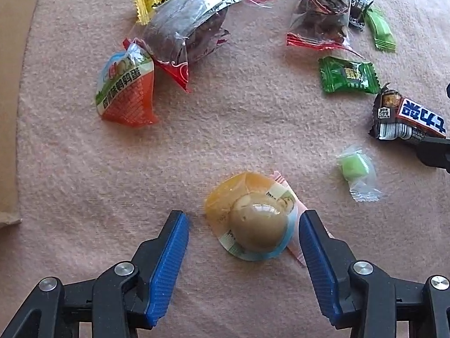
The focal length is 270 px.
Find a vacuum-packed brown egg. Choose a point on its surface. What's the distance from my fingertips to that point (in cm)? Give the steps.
Where the fingertips would meet: at (243, 216), depth ≈ 13.1 cm
Vacuum-packed brown egg: at (257, 219), depth ≈ 11.4 cm
Forward = object depth - fingertip depth = 11.4 - 13.1 = -1.7 cm
Right of the fingertips ≈ 0.6 cm
Down from the fingertips ≈ -0.3 cm
Distance = sqrt(forward^2 + right^2 + down^2) = sqrt((-1.7)^2 + 0.6^2 + (-0.3)^2) = 1.8 cm
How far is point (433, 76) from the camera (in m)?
0.20
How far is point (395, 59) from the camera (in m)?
0.19
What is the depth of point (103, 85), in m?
0.12
